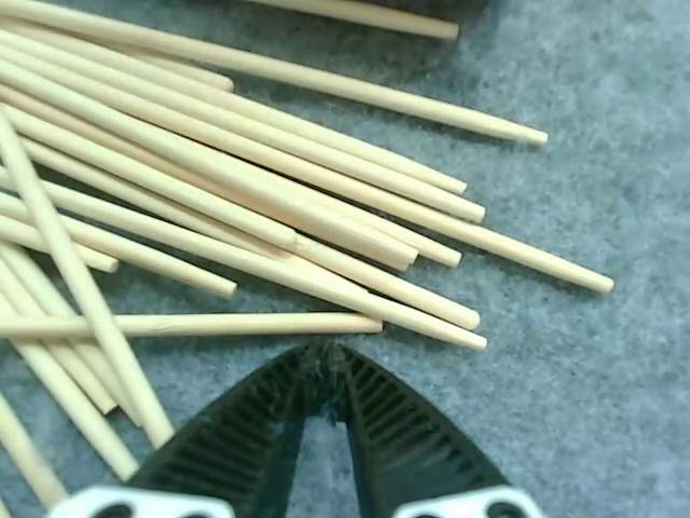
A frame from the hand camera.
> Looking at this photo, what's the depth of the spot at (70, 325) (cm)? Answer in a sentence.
The spot at (70, 325) is at a depth of 12.3 cm.
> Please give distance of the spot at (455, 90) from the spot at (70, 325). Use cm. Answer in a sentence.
Going straight from the spot at (455, 90) to the spot at (70, 325) covers 12.5 cm.
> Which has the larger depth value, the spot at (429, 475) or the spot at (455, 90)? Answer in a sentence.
Of the spot at (429, 475) and the spot at (455, 90), the one farther from the camera is the spot at (455, 90).
